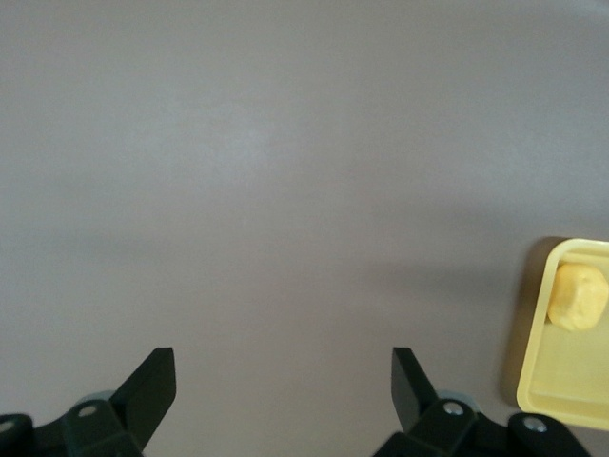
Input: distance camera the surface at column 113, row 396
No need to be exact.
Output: Approx. 12 centimetres
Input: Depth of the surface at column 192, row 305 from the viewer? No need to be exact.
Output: Approx. 58 centimetres
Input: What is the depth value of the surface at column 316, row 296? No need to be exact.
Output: Approx. 55 centimetres
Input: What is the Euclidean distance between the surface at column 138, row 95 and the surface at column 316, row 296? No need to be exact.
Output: Approx. 40 centimetres
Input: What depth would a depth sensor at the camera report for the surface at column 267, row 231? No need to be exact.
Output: Approx. 55 centimetres
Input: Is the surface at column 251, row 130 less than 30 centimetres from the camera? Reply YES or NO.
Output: NO
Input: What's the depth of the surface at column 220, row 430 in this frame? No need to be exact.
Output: Approx. 61 centimetres
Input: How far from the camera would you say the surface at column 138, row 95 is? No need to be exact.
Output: Approx. 54 centimetres
